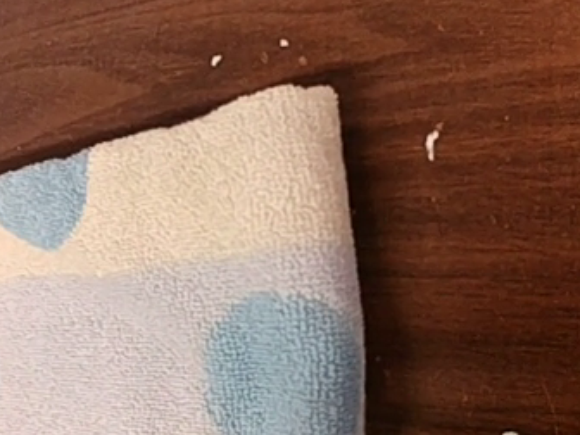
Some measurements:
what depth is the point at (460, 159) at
Approx. 12.6 centimetres
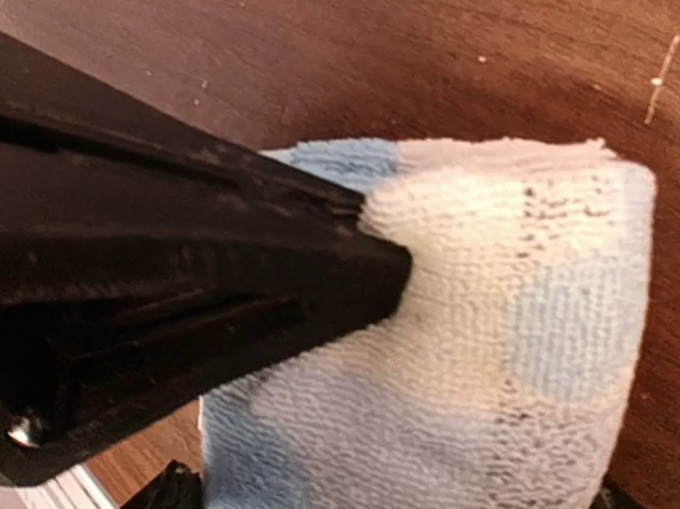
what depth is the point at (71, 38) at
Approx. 17.3 centimetres
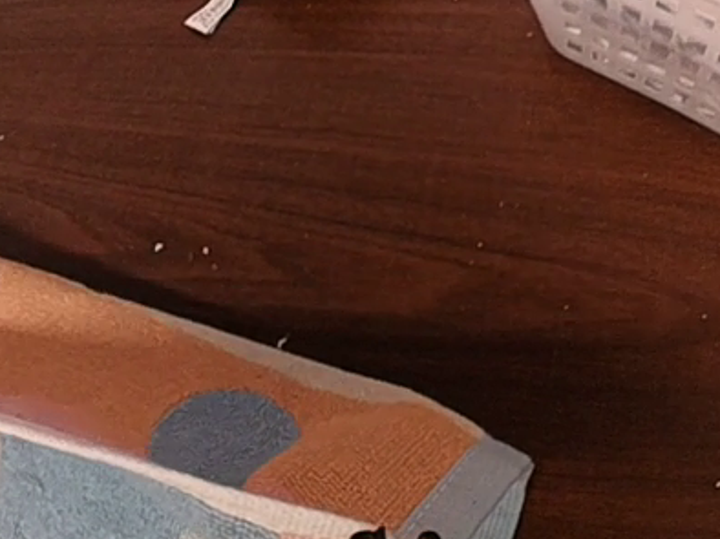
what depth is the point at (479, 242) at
Approx. 20.9 centimetres
